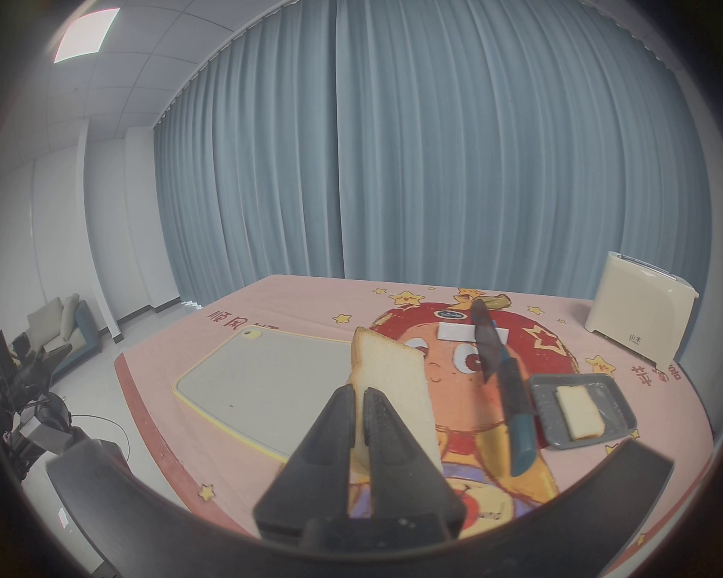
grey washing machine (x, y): no grey washing machine in this image
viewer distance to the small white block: 29.1 cm
